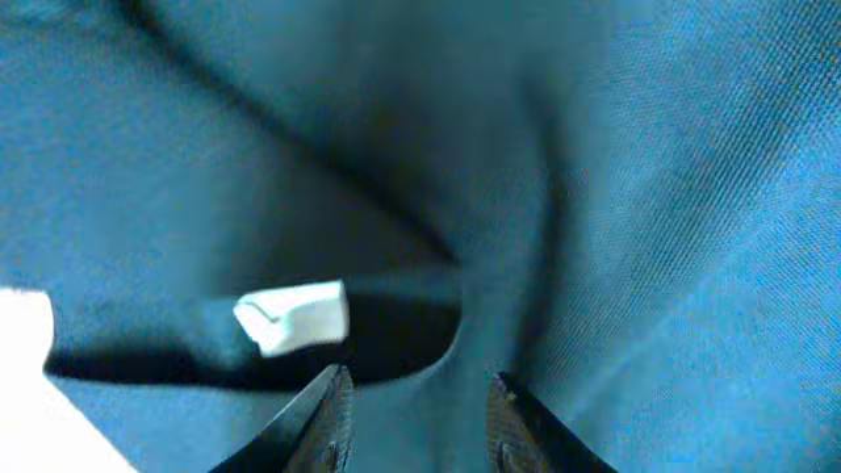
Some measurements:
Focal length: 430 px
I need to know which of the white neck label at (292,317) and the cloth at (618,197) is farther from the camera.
white neck label

